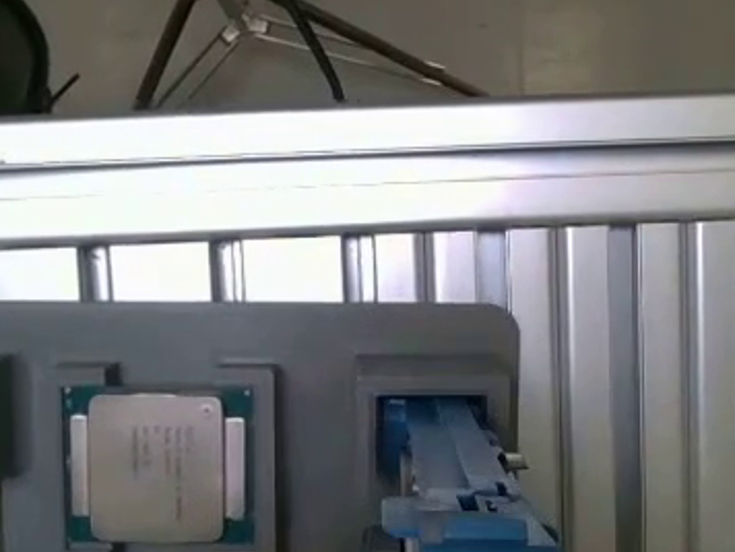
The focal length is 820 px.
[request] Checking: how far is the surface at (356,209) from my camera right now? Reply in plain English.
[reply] The surface at (356,209) has a depth from the camera of 24.8 cm.
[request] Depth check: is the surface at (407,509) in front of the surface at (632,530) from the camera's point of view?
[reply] yes
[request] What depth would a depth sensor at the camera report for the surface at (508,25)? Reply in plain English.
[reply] The surface at (508,25) sits 103.8 cm from the camera.
